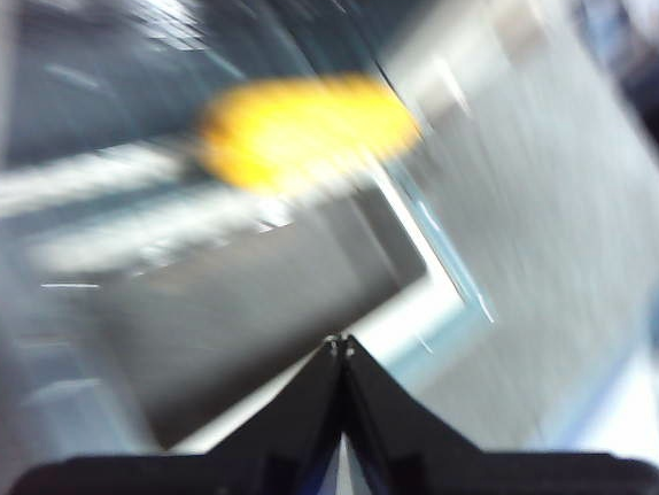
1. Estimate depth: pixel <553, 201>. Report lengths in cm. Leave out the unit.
59.3
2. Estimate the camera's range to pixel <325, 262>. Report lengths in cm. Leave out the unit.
36.9
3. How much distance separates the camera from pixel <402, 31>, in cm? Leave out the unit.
34.2
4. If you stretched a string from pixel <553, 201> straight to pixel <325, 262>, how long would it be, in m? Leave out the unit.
0.349
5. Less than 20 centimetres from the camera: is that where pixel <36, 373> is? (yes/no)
no
